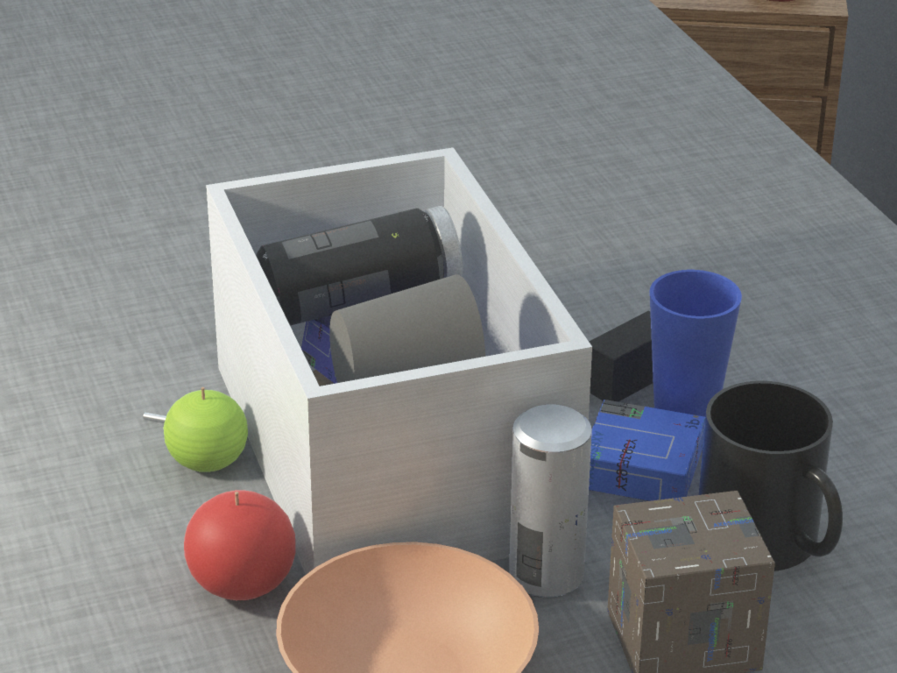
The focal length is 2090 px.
What is the depth value of the point at 207,405 (meters)?
Answer: 1.55 m
Distance from the jar at 360,262 to the point at 725,241 (meters)?
Answer: 0.45 m
What's the camera depth reading for the point at 725,241 (meters)?
Answer: 1.87 m
From the camera's point of view, is the mug at 774,476 more than 1 m away? Write 1 for yes and 0 for no.
Answer: 1
What distance is there between the cup at 691,337 and the can at 549,499 (meters)?
Answer: 0.22 m
Which of the two, the point at 659,254 or the jar at 360,262, is further from the camera?
Answer: the point at 659,254
Depth-wise, the can at 549,499 or the point at 302,326: which comes first?
Answer: the can at 549,499
